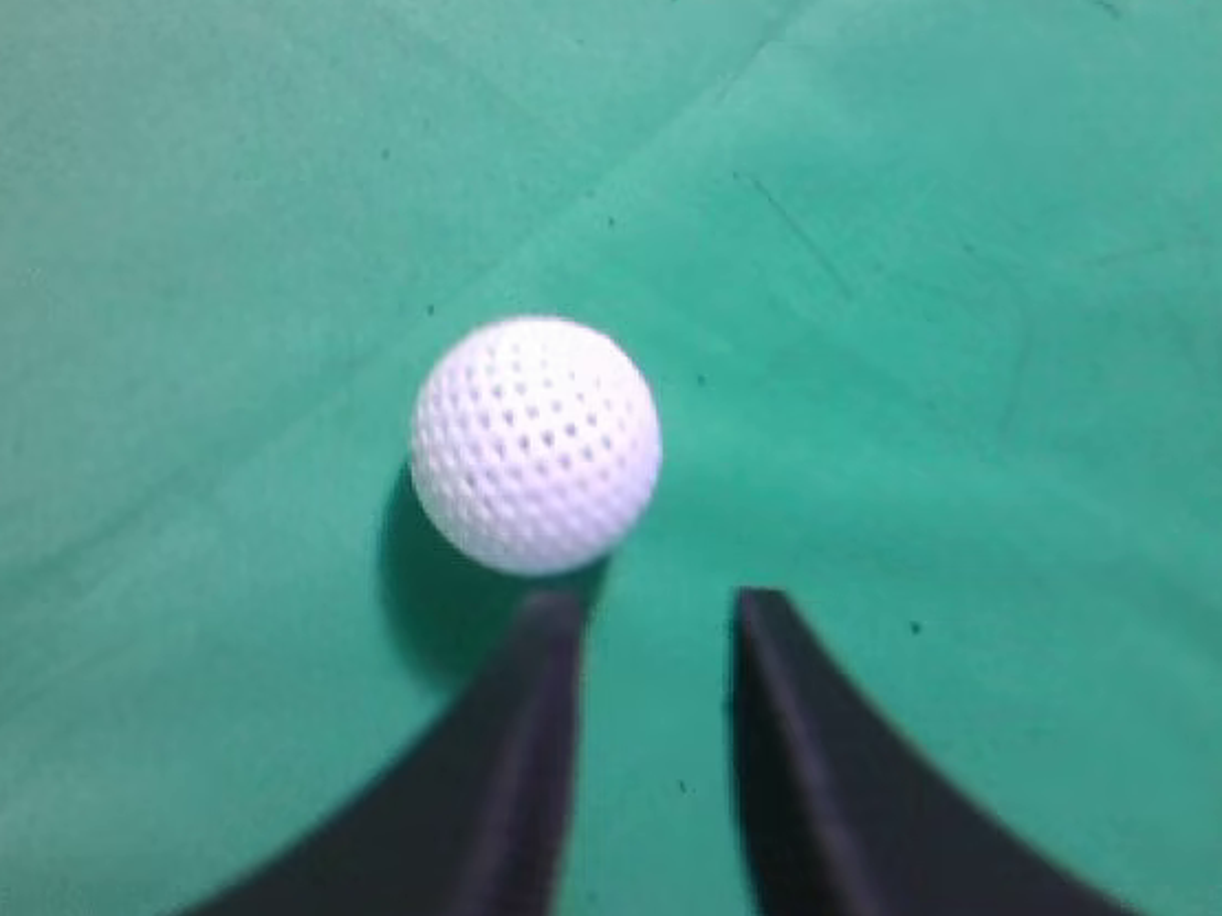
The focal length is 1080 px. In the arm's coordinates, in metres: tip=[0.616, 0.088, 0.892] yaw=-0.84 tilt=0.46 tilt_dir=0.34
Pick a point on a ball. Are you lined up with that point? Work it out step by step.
Ball: at (536, 421)
Where the gripper would land: (583, 587)
Gap right in the image: about -0.012 m
Gap up in the image: about 0.028 m
Image right, in the arm's axes = (cos(yaw), sin(yaw)) = (cos(-0.84), sin(-0.84)) = (0.667, -0.745)
Image up, in the arm's axes = (-sin(yaw), cos(yaw)) = (0.745, 0.667)
Move = gap right * image right + gap up * image up = -0.012 * (0.667, -0.745) + 0.028 * (0.745, 0.667) = (0.013, 0.028) m
Goal = tip + move = (0.616, 0.088) + (0.013, 0.028) = (0.629, 0.116) m
Length of the move = sqrt(0.013^2 + 0.028^2) = 0.031 m
Lined up (within 0.02 m)? 0.031 >= 0.02, so no
